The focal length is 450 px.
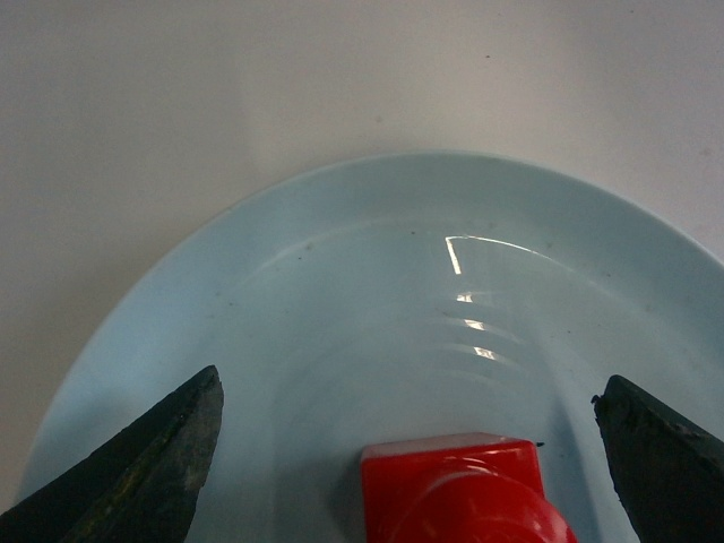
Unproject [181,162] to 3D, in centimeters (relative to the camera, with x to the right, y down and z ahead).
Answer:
(-6.1, -3.8, 14.5)

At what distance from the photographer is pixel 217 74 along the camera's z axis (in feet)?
0.516

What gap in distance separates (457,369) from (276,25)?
13.8 cm

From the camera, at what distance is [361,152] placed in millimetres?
146

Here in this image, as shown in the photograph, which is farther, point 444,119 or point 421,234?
point 444,119

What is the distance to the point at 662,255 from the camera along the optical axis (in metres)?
0.119

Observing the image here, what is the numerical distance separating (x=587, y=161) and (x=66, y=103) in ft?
0.574

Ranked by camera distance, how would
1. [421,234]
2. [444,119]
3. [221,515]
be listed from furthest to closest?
[444,119]
[421,234]
[221,515]

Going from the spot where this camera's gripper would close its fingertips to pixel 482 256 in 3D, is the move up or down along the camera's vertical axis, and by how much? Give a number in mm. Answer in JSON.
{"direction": "up", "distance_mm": 30}

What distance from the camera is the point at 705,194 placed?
0.143m

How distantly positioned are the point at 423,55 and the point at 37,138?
0.133 m

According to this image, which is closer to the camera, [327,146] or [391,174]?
[391,174]

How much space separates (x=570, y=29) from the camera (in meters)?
0.167

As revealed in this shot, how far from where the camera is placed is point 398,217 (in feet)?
0.421

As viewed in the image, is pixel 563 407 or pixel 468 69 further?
pixel 468 69

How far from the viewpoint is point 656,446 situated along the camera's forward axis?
3.21 inches

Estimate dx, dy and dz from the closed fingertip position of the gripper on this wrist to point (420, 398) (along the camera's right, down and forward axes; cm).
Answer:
(0.4, 0.7, 1.4)

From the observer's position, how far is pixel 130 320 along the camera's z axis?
107 millimetres

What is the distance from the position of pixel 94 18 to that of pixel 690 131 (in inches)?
8.44

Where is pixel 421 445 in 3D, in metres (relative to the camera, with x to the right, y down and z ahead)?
(0.011, 0.037, 0.102)

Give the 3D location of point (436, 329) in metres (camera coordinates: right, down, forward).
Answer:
(0.017, 0.013, 0.121)

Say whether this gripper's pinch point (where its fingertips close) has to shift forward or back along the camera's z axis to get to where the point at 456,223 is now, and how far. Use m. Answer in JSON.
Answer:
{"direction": "forward", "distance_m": 0.027}

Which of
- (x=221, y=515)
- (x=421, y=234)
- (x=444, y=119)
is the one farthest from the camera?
(x=444, y=119)

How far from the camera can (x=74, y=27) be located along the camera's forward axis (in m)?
0.163

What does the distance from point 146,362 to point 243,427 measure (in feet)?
0.094

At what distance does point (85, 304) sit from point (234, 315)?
0.045 metres

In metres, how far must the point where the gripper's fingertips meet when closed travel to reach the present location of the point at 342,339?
0.026
